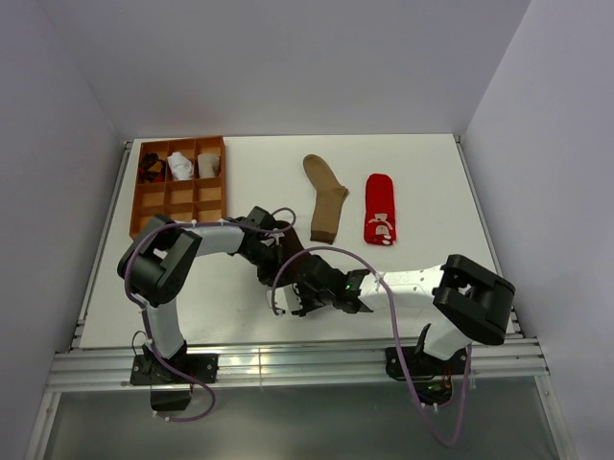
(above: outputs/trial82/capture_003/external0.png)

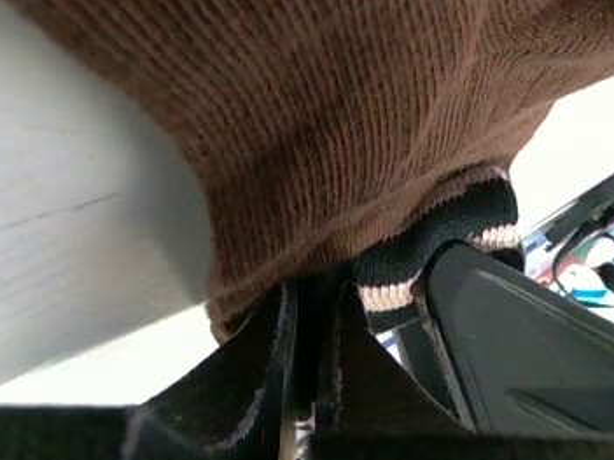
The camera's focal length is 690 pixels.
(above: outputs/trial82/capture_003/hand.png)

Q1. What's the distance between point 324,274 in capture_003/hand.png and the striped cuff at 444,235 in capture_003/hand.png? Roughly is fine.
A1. 0.03 m

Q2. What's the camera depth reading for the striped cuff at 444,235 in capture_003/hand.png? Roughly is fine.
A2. 0.15 m

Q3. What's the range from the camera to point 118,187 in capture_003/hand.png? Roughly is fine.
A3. 0.08 m

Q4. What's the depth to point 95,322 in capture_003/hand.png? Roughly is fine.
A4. 0.11 m

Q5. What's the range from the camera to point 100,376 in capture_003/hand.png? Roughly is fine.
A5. 0.14 m

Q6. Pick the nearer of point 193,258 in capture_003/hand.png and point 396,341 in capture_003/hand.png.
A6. point 193,258 in capture_003/hand.png

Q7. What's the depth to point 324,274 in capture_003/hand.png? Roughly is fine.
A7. 0.14 m

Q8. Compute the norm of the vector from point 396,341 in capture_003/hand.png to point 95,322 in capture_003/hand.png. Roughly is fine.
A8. 0.08 m

